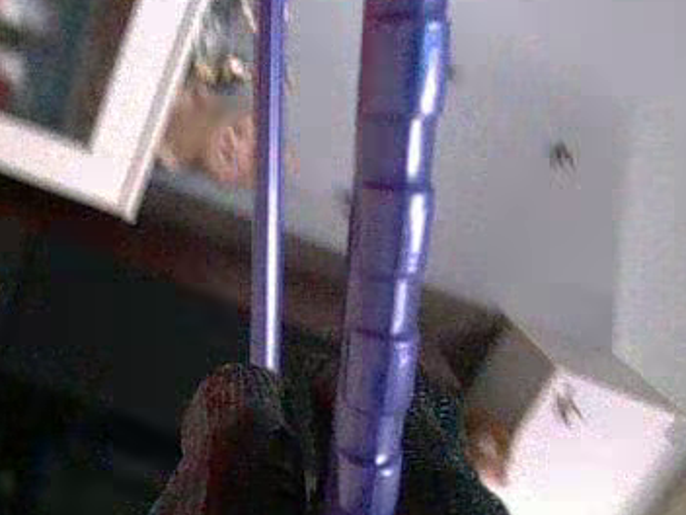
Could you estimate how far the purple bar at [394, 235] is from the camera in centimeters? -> 5.9 centimetres
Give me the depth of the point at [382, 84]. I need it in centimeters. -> 5.9 centimetres
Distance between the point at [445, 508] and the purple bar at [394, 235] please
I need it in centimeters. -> 2.4 centimetres
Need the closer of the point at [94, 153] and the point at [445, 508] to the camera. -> the point at [445, 508]
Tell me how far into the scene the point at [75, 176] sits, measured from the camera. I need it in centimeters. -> 97.5 centimetres
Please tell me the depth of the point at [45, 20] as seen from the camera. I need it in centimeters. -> 95.5 centimetres
